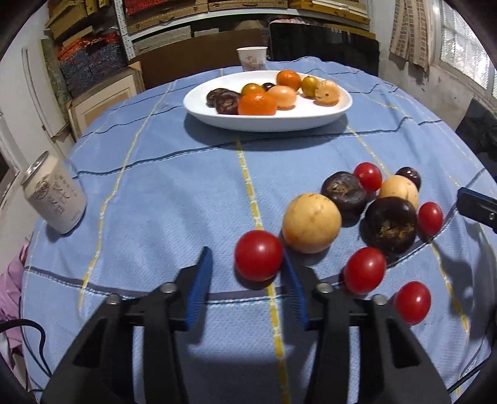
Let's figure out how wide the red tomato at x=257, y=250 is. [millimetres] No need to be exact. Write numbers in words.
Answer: twenty-nine millimetres
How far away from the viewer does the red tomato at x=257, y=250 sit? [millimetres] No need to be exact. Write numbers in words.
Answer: one hundred five millimetres
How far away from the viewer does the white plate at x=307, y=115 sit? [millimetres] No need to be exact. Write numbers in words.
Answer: one hundred seventy-two millimetres
